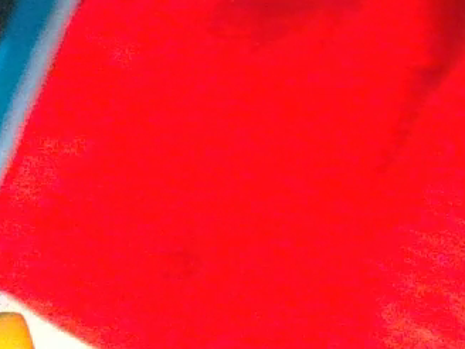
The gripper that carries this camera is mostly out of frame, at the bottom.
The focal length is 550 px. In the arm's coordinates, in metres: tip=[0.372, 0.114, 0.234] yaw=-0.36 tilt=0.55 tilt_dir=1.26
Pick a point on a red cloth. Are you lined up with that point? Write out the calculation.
Red cloth: pixel (332, 179)
Where the gripper would land: (314, 261)
Gap right in the image ≈ 0.006 m
Gap up in the image ≈ 0.030 m
Image right, in the arm's axes = (cos(yaw), sin(yaw)) = (cos(-0.36), sin(-0.36)) = (0.936, -0.352)
Image up, in the arm's axes = (-sin(yaw), cos(yaw)) = (0.352, 0.936)
Move = gap right × image right + gap up × image up = 0.006 × (0.936, -0.352) + 0.030 × (0.352, 0.936) = (0.016, 0.026) m
Goal = tip + move = (0.372, 0.114) + (0.016, 0.026) = (0.388, 0.140) m
Length of the move = √(0.016² + 0.026²) = 0.031 m
Lined up (within 0.02 m)? 0.031 ≥ 0.02, so no
